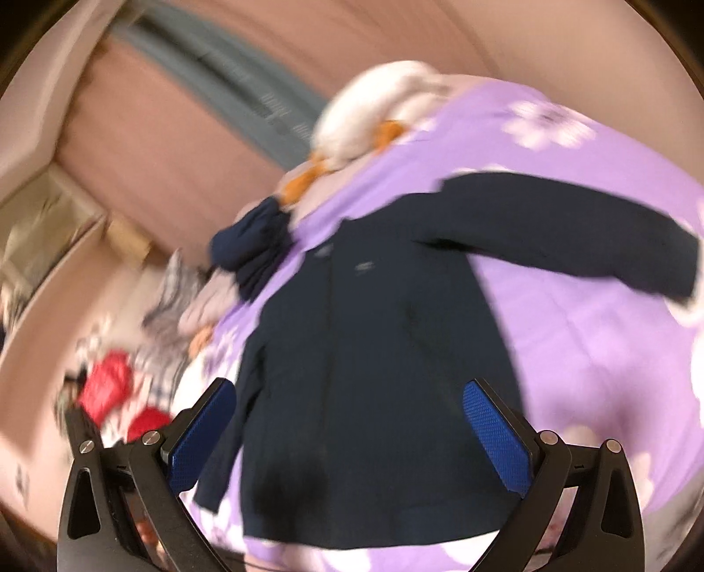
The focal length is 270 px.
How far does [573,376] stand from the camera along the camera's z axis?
180 mm

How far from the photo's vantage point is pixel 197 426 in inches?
2.93

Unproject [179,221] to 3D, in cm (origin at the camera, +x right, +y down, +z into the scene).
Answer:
(-113.1, -54.2, 148.9)

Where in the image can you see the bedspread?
[594, 351]

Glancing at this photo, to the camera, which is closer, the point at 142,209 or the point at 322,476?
the point at 322,476

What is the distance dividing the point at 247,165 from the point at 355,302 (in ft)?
4.250

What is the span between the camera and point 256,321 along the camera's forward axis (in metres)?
0.722

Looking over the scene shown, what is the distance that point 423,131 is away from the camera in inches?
23.91

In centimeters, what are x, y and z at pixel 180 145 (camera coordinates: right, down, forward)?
(-96.6, -89.3, 113.4)

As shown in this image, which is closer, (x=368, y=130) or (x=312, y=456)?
(x=312, y=456)

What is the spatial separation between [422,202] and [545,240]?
10.17 inches

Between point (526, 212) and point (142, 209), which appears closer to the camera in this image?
point (526, 212)

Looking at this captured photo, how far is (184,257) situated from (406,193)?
1.744 m

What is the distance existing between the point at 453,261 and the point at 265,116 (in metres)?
1.345

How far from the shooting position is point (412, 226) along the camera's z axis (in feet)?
1.482

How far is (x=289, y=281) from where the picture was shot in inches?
28.12

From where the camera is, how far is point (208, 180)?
1.339m

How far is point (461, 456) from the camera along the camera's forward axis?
20.3 cm
